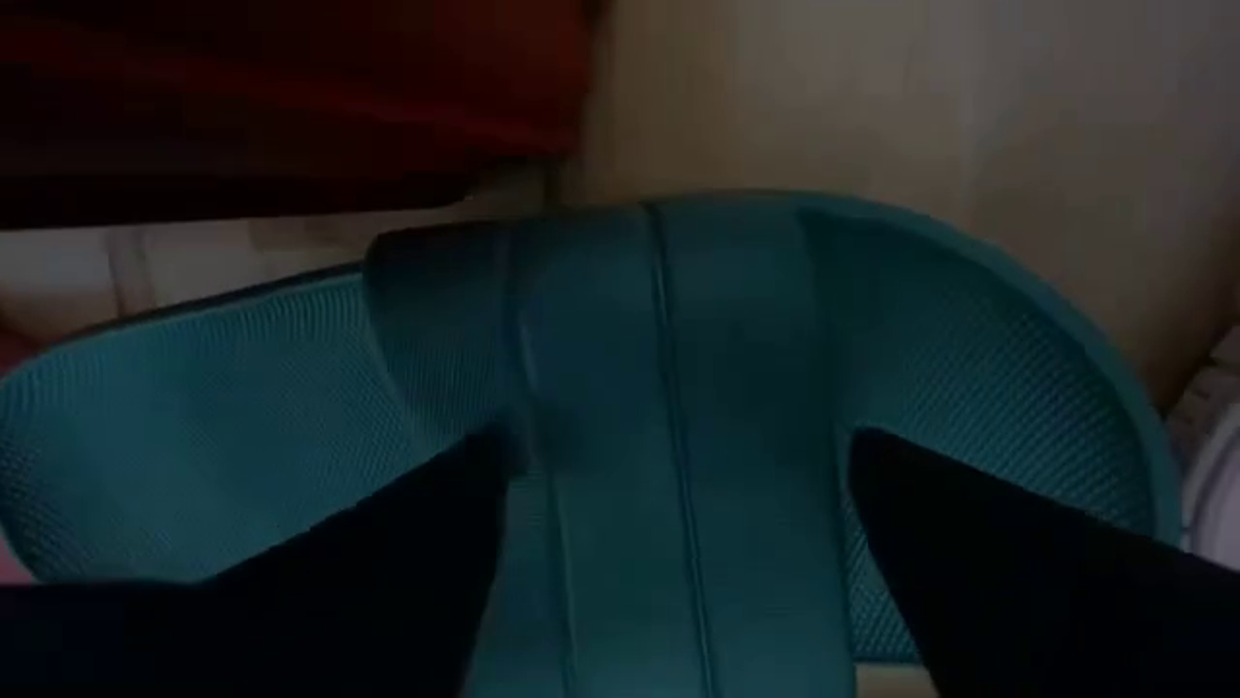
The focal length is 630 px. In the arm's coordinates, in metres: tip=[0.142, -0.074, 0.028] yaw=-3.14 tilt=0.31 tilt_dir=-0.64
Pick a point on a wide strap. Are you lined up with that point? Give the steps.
Wide strap: pixel (659, 330)
Where the gripper would land: (687, 453)
Offset right in the image ≈ -0.005 m
Offset up in the image ≈ 0.023 m
Image right, in the arm's axes = (cos(yaw), sin(yaw)) = (cos(-3.14), sin(-3.14)) = (-1.000, -0.002)
Image up, in the arm's axes = (-sin(yaw), cos(yaw)) = (0.002, -1.000)
Move = offset right * image right + offset up * image up = -0.005 * (-1.000, -0.002) + 0.023 * (0.002, -1.000) = (0.005, -0.023) m
Goal = tip + move = (0.142, -0.074) + (0.005, -0.023) = (0.147, -0.097) m
Distance to move = sqrt(0.005^2 + (-0.023)^2) = 0.024 m
Lined up (within 0.02 m)? 0.024 >= 0.02, so no
